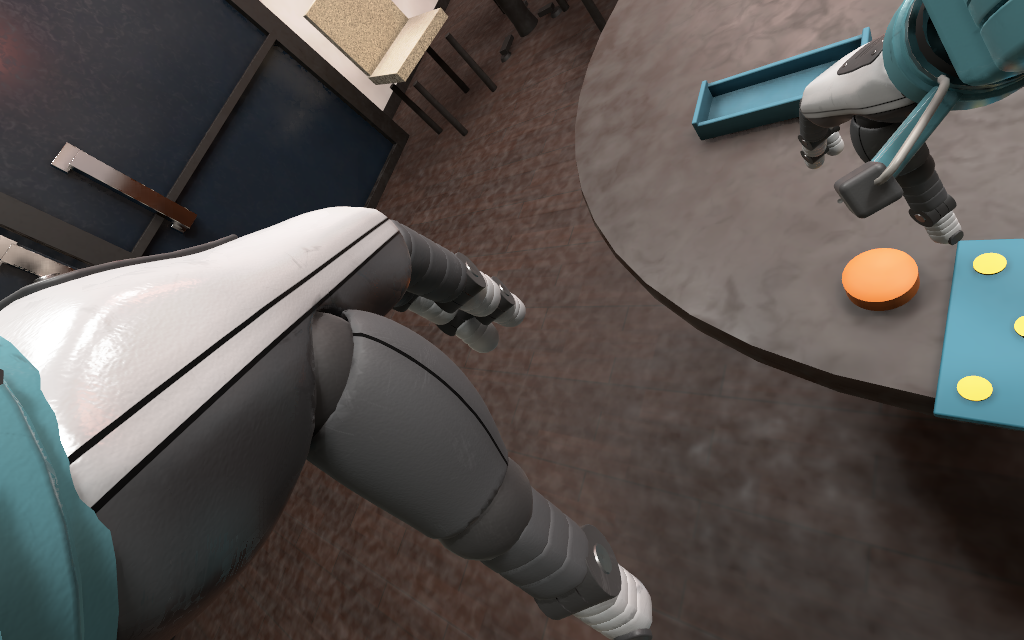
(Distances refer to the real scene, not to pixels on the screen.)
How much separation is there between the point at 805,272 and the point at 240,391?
0.566m

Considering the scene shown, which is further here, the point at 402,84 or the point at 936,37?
the point at 402,84

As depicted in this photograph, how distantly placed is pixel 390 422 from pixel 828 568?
4.066 feet

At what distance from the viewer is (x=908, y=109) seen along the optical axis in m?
0.255

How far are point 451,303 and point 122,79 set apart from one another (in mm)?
3077

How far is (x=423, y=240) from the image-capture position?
0.150m

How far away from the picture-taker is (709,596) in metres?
1.121

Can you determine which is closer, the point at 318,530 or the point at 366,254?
the point at 366,254

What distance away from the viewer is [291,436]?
2.76 inches

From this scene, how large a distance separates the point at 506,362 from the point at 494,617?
82.2 cm

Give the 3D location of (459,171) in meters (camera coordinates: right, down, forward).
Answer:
(-0.293, -0.830, 2.788)

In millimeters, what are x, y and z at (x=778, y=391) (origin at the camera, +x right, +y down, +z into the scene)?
(652, 175, 1220)

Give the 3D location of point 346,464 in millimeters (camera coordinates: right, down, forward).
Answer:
(-28, 24, 84)

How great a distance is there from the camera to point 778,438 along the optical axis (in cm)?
117.4

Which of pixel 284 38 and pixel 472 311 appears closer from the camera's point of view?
pixel 472 311

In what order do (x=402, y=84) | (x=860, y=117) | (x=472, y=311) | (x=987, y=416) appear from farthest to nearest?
1. (x=402, y=84)
2. (x=987, y=416)
3. (x=860, y=117)
4. (x=472, y=311)

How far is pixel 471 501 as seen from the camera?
3.69 inches

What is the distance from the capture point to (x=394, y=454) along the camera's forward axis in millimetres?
84

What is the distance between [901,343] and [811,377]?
0.257 ft

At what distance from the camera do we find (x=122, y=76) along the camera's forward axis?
7.777ft

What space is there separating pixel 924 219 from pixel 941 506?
0.936 metres

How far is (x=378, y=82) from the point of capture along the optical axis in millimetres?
2858

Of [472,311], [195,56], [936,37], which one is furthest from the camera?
[195,56]
